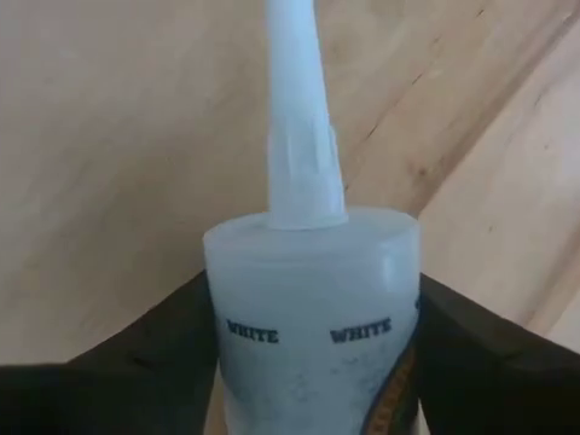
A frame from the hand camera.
1. Depth check: which is nearer the camera, the surface at [352, 270] or the surface at [462, 257]?
surface at [352, 270]
2. Tell me the distance from the camera to the surface at [502, 27]. (in metres)
0.138
3. Any idea how far the surface at [462, 257] is from the surface at [502, 27] (metres)?
0.081
4. Figure out whether the surface at [201, 42] or the surface at [438, 178] is nearer the camera.
surface at [201, 42]
5. At what distance from the camera does the surface at [193, 301] appear (metres)?
0.082
6. From the camera's point of view, is the surface at [354, 39] more than 0.047 metres away?
Yes.
